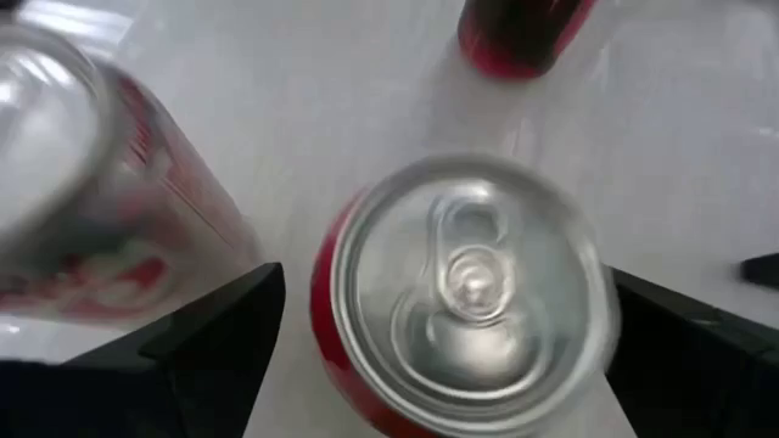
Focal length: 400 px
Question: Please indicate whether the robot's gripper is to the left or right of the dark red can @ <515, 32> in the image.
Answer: left

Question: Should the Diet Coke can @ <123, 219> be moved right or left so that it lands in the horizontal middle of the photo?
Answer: right

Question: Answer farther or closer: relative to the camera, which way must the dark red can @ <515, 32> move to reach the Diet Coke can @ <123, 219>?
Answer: closer

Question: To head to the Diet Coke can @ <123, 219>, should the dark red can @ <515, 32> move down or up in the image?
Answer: down

